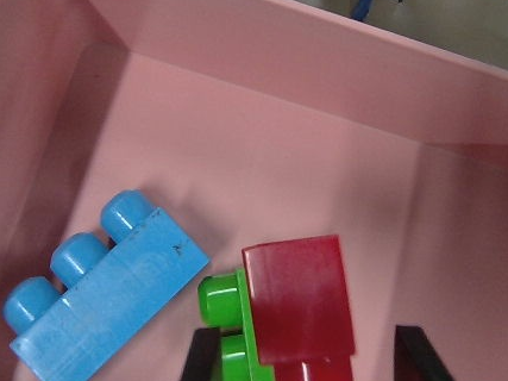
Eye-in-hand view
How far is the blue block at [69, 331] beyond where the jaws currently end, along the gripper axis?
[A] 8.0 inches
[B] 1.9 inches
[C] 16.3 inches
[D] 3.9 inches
[D] 3.9 inches
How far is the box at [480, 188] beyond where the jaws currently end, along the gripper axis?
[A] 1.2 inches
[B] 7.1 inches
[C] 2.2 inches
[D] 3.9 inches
[B] 7.1 inches
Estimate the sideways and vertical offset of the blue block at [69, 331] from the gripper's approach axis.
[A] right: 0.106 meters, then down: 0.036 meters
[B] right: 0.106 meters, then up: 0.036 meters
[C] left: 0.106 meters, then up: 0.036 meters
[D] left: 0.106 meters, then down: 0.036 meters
[D] left: 0.106 meters, then down: 0.036 meters
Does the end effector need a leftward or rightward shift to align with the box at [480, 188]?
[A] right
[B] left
[A] right
